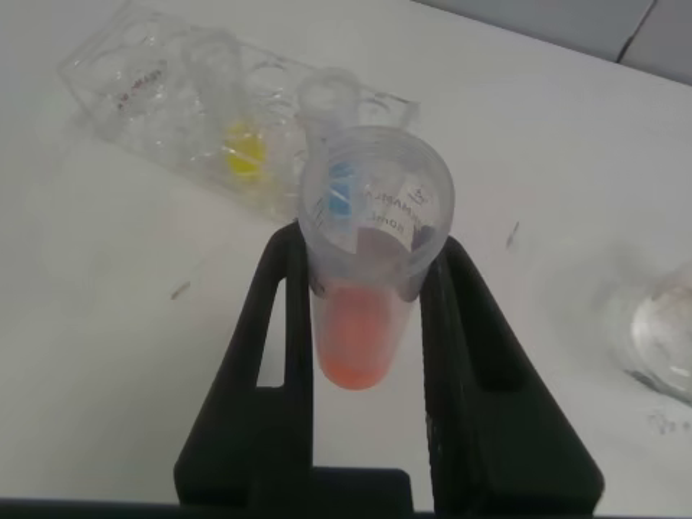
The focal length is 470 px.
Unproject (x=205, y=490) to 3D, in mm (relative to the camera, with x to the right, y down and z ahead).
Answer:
(-20, 33, 65)

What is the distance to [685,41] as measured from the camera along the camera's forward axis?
35.8 cm

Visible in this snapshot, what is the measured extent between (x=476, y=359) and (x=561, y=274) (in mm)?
256

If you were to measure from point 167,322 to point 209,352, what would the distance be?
0.038m

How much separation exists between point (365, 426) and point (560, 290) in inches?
6.04

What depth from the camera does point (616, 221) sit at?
0.331m

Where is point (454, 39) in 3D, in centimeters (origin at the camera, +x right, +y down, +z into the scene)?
(9.6, -19.4, 41.8)

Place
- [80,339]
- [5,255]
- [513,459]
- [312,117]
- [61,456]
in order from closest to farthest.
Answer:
[513,459], [312,117], [61,456], [80,339], [5,255]

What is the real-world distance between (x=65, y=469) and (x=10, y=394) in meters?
0.067

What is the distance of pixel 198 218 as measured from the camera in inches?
13.64

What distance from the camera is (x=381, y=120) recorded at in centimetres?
38.2

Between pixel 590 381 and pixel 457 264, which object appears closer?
pixel 457 264

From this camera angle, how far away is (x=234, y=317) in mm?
311

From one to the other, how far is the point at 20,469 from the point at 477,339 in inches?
12.21

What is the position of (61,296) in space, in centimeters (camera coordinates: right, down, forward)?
(-20.4, 2.6, 32.5)

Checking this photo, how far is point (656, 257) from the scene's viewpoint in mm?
317

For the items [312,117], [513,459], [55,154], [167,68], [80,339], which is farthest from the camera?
[167,68]

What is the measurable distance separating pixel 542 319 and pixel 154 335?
0.253 m

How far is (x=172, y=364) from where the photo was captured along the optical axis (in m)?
0.299

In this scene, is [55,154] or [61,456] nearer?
[61,456]

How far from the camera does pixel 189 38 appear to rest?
43.9 cm

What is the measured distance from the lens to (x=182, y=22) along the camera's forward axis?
455 mm

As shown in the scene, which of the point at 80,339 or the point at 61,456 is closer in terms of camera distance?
the point at 61,456
